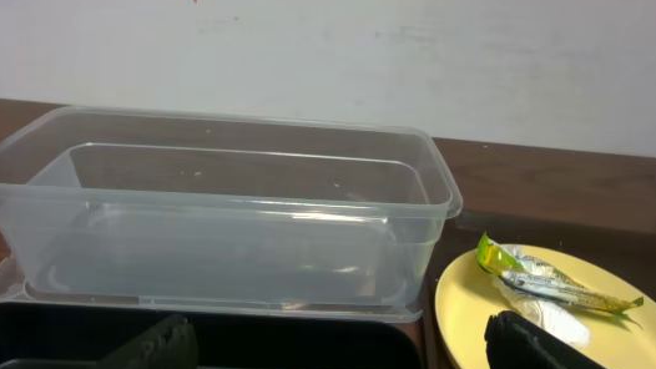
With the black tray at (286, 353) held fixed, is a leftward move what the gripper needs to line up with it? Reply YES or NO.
YES
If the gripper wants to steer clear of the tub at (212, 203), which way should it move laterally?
Right
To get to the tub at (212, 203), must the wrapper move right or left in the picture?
Left
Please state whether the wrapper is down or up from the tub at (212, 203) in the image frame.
Down
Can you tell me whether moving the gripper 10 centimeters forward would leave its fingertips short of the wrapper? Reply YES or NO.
YES
